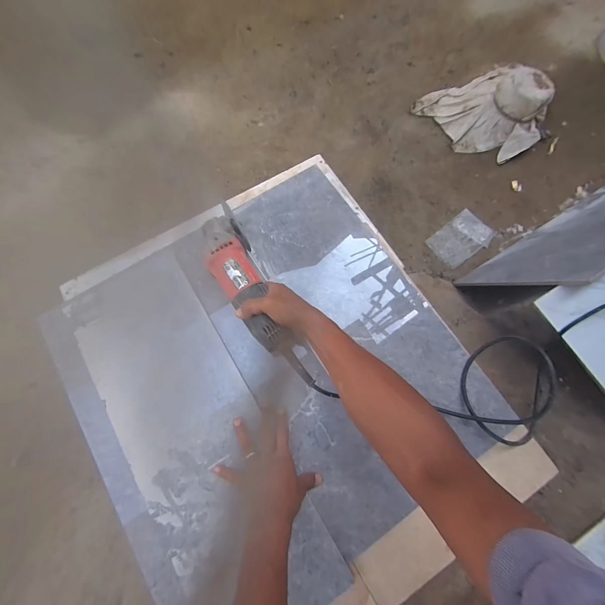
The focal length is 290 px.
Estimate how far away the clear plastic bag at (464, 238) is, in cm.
80.9
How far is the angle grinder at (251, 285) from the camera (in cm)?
48.6
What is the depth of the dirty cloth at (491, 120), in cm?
85.0
